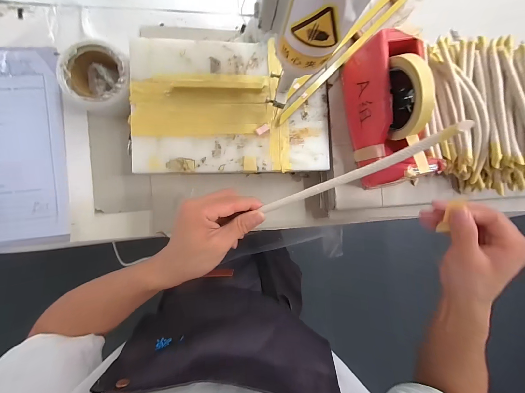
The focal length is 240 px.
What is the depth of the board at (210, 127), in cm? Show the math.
Opposite edges: (131, 108), (327, 108)
Physical size ≈ 29.9 cm
Size in the image = 327 − 131 = 196 px
Distance from the camera = focal length × physical size / size in the image = 240 × 29.9 / 196 = 36.6 cm
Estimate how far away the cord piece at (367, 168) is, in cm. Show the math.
Opposite edges: (264, 212), (474, 123)
Physical size ≈ 22.6 cm
Size in the image = √((474 − 264)² + (212 − 123)²) = 228 px
Distance from the camera = focal length × physical size / size in the image = 240 × 22.6 / 228 = 23.8 cm
